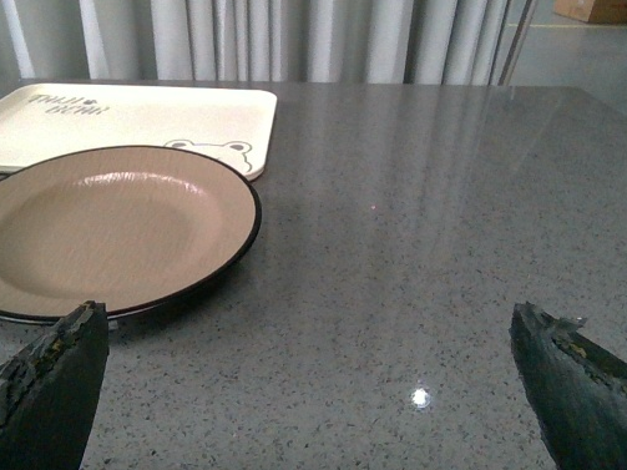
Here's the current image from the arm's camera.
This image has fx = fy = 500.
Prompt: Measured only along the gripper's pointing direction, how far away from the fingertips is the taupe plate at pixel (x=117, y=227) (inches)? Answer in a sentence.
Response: The gripper's remaining advance to be level with the taupe plate is 10.0 inches.

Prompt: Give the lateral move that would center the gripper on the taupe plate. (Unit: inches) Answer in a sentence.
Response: Seen from the wrist camera, the taupe plate is offset from the fingertips by 4.7 inches left.

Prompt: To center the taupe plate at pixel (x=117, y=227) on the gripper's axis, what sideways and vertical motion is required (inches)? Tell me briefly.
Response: It's 4.7 inches left and 5.5 inches down.

